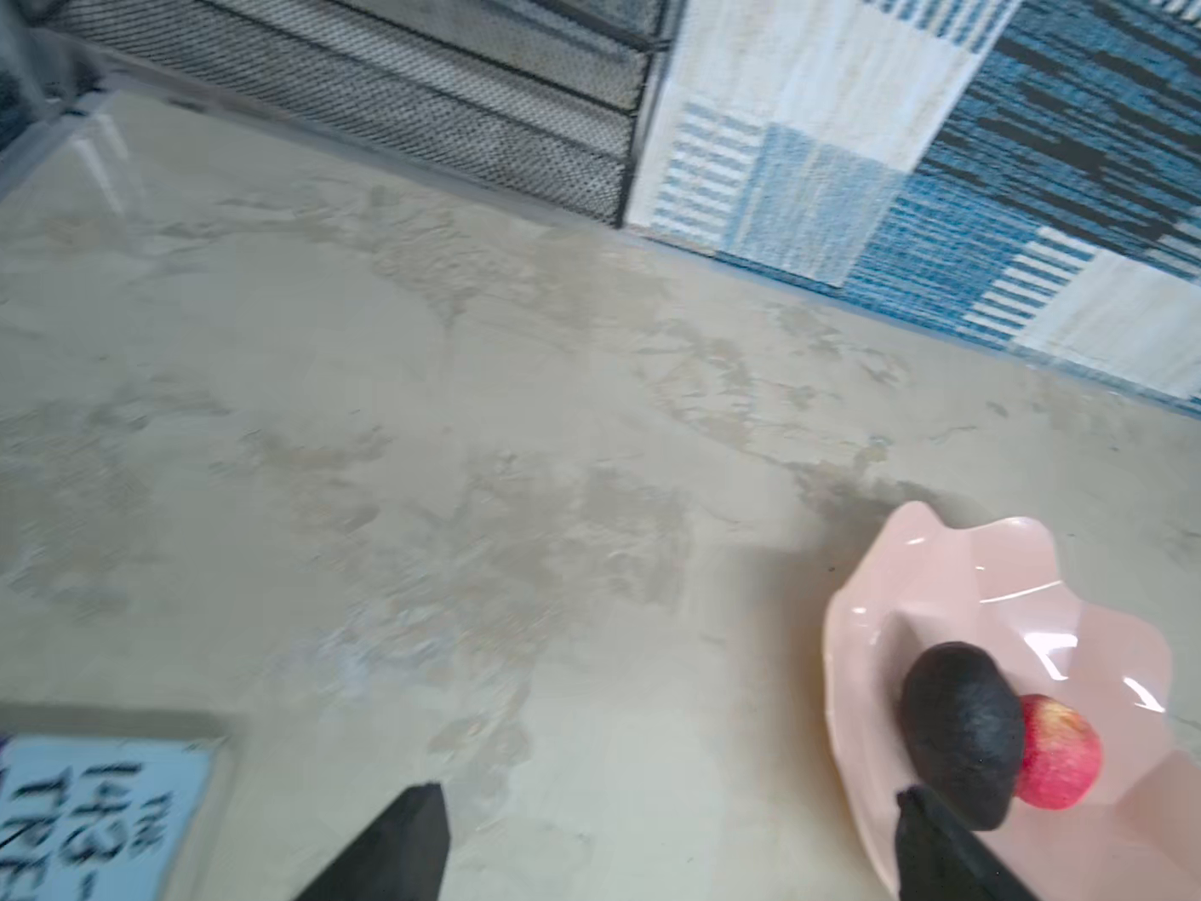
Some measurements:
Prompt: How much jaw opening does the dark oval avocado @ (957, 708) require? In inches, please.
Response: 2.5 in

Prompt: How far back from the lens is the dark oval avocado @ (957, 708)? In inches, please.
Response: 11.5 in

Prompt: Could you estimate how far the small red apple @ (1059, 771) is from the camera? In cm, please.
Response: 30.8 cm

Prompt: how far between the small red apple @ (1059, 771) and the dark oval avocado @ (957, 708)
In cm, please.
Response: 7.5 cm

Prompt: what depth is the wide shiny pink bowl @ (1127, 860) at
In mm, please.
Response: 312 mm

